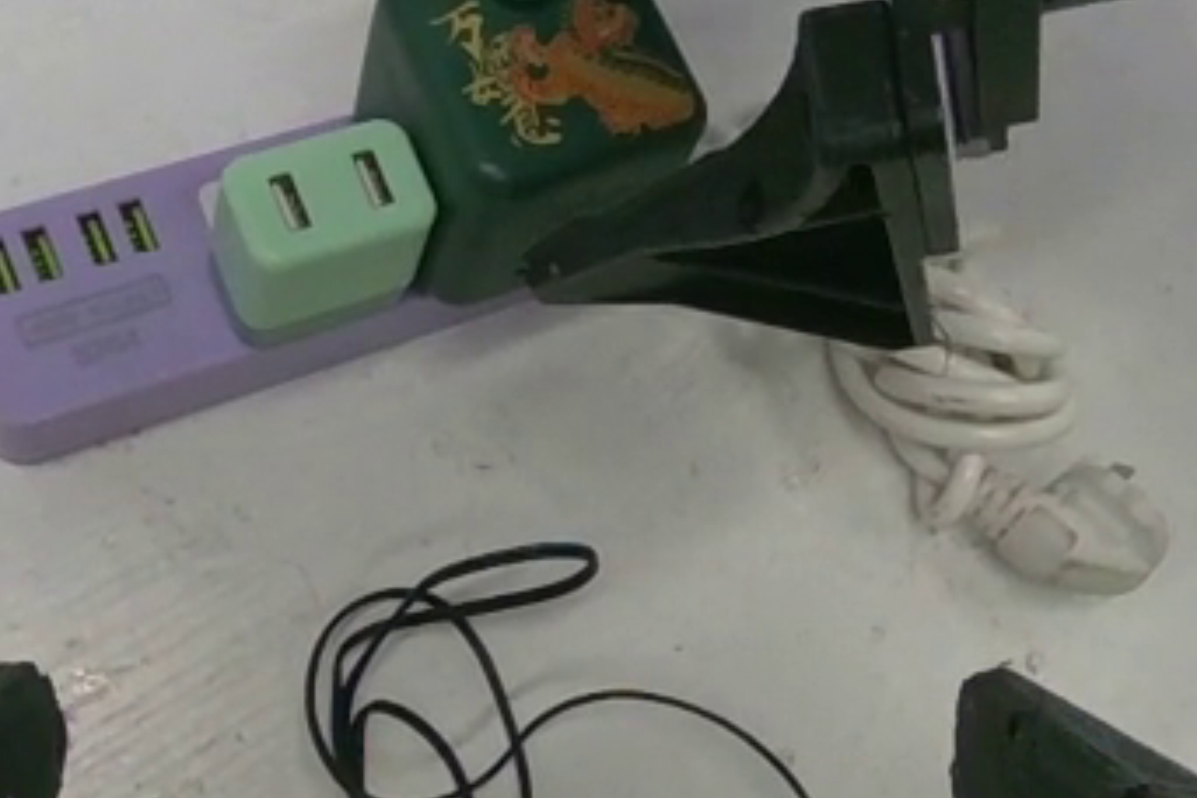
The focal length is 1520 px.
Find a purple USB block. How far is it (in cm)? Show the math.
Location: (99, 348)
Endpoints: (167, 170), (241, 392)
Apparent size = sqrt((241 - 167)^2 + (392 - 170)^2) = 234 px
True size: about 5.2 cm
Distance = focal length * true size / apparent size = 1520 * 5.2 / 234 = 33.8 cm
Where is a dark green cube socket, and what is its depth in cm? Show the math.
Location: (523, 57)
Endpoints: (415, 143), (673, 43)
Apparent size = sqrt((673 - 415)^2 + (143 - 43)^2) = 277 px
True size: about 5.8 cm
Distance = focal length * true size / apparent size = 1520 * 5.8 / 277 = 31.8 cm
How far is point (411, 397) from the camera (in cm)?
38.0
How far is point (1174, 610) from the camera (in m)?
0.424
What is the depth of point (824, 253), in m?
0.278
